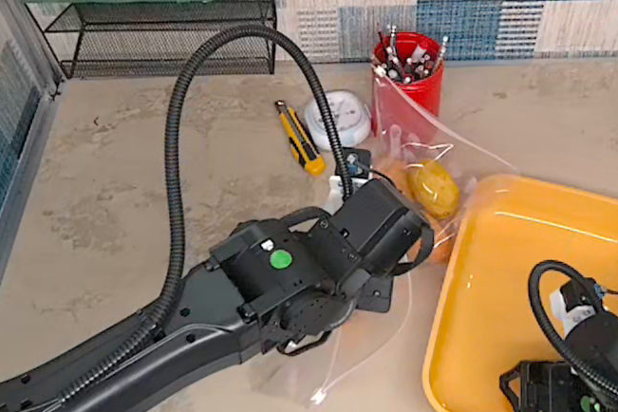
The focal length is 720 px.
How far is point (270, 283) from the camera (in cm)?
49.1
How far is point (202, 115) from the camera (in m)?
1.172
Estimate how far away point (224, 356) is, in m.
0.474
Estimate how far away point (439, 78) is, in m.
1.033
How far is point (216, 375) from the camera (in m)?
0.488
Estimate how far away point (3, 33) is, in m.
1.134
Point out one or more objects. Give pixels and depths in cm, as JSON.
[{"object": "orange potato", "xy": [392, 166], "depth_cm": 98.4}, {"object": "yellow lemon-like potato", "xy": [433, 188], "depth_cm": 95.6}, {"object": "yellow utility knife", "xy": [301, 143], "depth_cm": 110.2}, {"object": "red ribbed pen cup", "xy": [407, 66], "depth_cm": 101.5}, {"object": "white round clock", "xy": [348, 119], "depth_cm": 111.9}]
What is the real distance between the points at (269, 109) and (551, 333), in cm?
68.9
